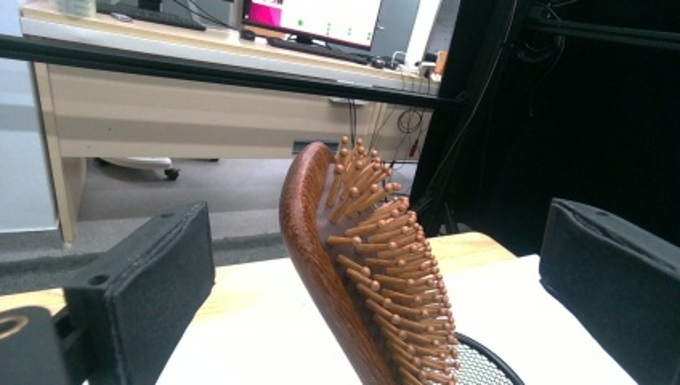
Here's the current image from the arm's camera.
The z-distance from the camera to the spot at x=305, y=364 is 0.29 meters.
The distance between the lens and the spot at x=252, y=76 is 0.92 meters.
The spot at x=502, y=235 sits 1.47 meters from the camera.
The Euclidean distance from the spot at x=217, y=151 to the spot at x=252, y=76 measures 0.50 meters.
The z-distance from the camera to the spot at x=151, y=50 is 1.02 meters.
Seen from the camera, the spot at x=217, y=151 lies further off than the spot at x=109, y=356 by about 1.27 meters.
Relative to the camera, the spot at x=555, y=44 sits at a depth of 1.20 meters.
